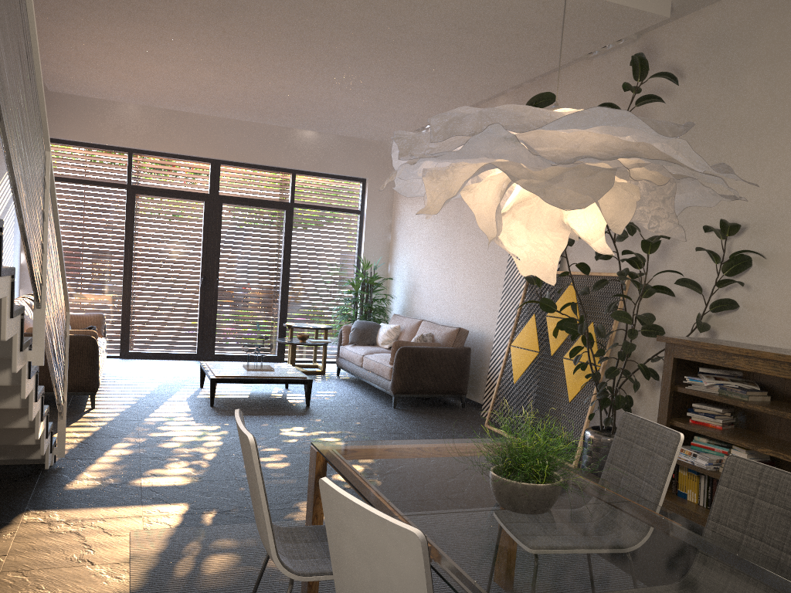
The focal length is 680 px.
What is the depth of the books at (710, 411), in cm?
452.3
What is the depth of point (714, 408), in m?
4.51
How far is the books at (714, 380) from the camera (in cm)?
450.3
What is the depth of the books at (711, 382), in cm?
449.6
